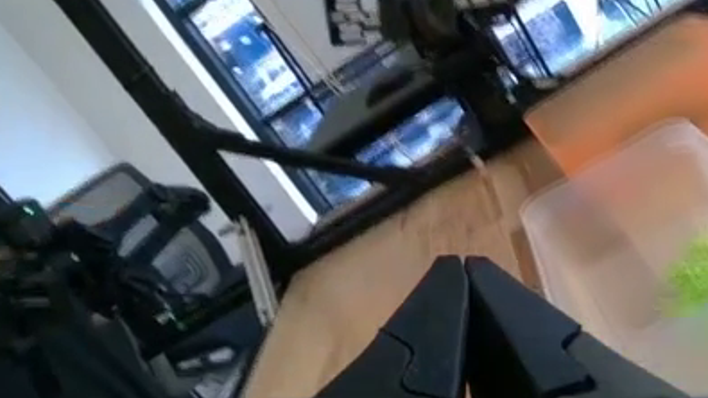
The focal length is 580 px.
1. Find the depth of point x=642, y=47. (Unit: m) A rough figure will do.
I'd say 0.54 meters.
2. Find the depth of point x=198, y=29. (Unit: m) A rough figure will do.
I'd say 3.81 meters.
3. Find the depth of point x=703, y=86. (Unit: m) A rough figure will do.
I'd say 0.43 meters.
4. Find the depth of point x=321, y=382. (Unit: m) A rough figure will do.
I'd say 0.53 meters.
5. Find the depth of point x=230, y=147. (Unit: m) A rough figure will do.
I'd say 0.78 meters.
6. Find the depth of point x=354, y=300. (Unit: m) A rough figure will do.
I'd say 0.64 meters.
